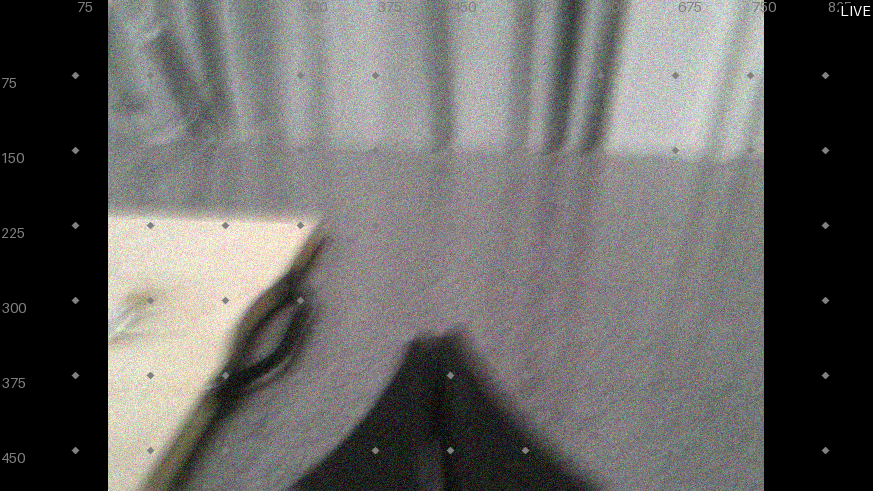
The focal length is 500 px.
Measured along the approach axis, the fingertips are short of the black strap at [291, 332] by 13 centimetres.
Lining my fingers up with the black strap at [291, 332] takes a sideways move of 8 centimetres left.
